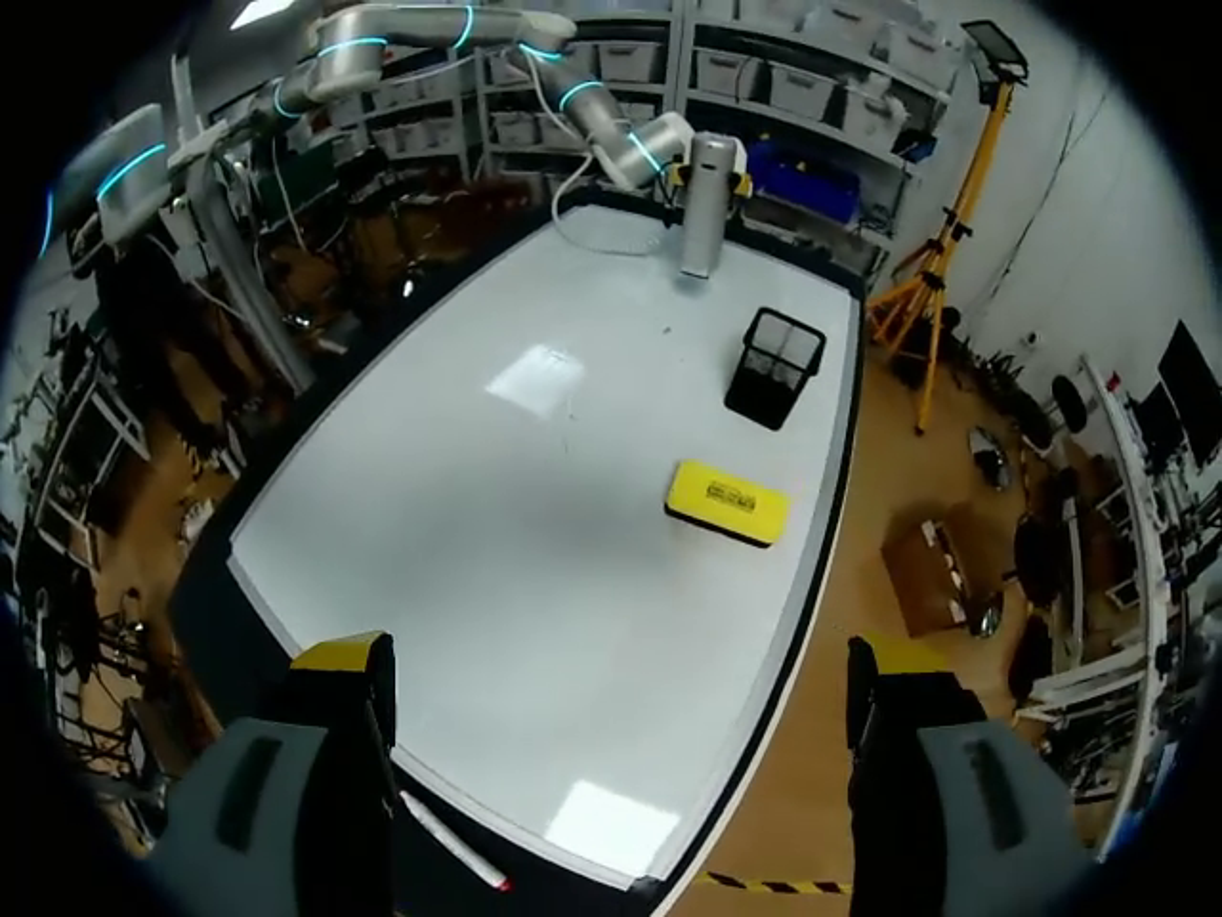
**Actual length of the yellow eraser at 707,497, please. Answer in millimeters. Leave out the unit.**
107

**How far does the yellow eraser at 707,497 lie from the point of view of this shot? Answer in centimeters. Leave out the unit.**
35.4

